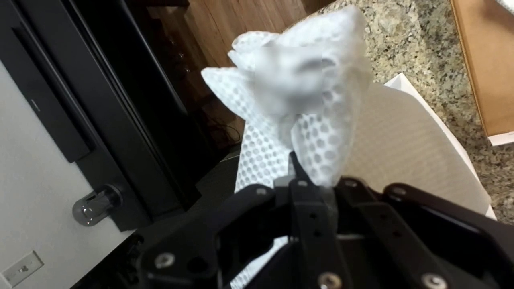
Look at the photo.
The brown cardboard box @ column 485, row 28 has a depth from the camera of 549 mm.
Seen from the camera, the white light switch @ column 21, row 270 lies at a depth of 1107 mm.
